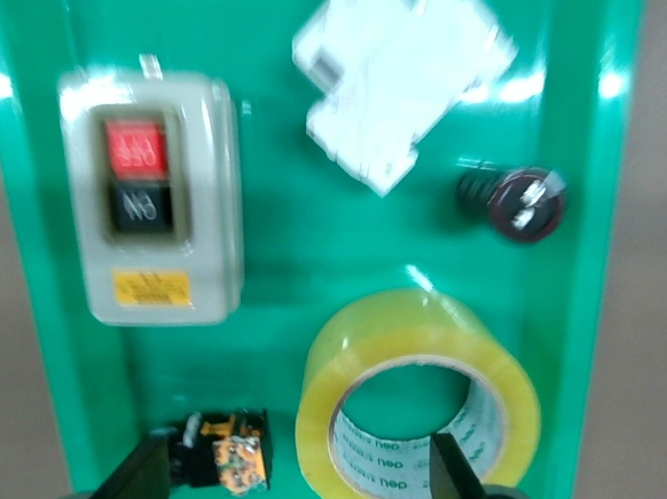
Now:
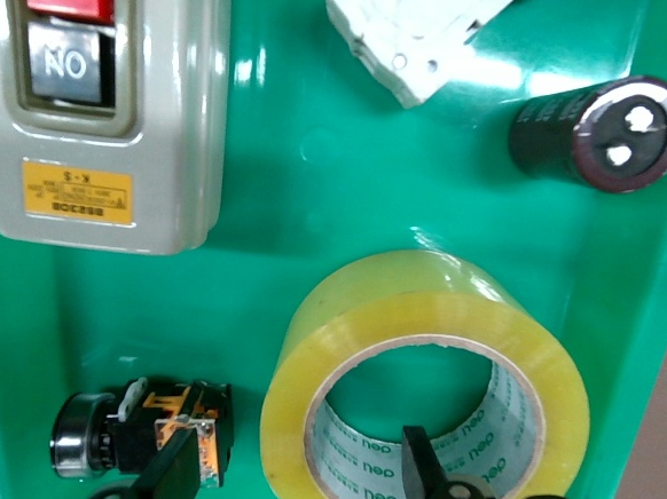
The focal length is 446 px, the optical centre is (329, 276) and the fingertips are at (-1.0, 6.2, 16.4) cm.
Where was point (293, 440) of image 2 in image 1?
[321, 446]
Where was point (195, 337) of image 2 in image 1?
[234, 375]
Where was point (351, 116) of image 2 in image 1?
[336, 198]
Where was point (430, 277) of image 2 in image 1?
[406, 312]
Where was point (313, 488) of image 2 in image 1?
[340, 480]
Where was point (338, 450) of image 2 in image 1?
[356, 450]
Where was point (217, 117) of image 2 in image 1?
[238, 218]
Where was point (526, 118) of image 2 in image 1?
[464, 188]
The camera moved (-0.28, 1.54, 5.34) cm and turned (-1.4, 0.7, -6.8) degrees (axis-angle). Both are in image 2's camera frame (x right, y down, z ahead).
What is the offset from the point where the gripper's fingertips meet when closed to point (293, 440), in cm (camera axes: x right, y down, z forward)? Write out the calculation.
Same point in image 1: (321, 446)
Lens distortion: small, but the parallax is too slight for a reliable depth
Depth by eye ≈ 15.0 cm
Right of the camera = (x - centre x) × depth / focal length = (293 - 329) × 15.0 / 446 = -1.2 cm
Down from the camera = (y - centre y) × depth / focal length = (440 - 276) × 15.0 / 446 = 5.5 cm
Offset = (right, down, depth) - fingertips = (-1.2, 5.5, 15.0) - (-1.0, 6.2, 16.4) = (-0.2, -0.7, -1.4) cm
Is that point where the fingertips would close? yes
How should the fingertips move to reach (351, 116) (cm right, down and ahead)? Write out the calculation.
Same point in image 1: (336, 198)
Lens distortion: small
Without the rotation = (336, 198) rotated by (1.4, -0.7, 6.8) degrees = (340, 188)
Disparity in y = 188 - 116 = 72 px
Pixels from centre = 188 - 276 = -88 px
Depth = (focal length × move down - pixels from centre × move ahead) / disparity = (446 × 1.54 - (-88) × 5.34) / 72 = (686.84 - (-469.92)) / 72 = 1156.76 / 72 = 16.1 cm
Right of the camera = (x - centre x) × depth / focal length = (351 - 329) × 16.1 / 446 = 0.8 cm
Down from the camera = (y - centre y) × depth / focal length = (116 - 276) × 16.1 / 446 = -5.8 cm
Offset = (right, down, depth) - fingertips = (0.8, -5.8, 16.1) - (-1.0, 6.2, 16.4) = (1.8, -12.0, -0.3) cm
Is that point where the fingertips would close? no
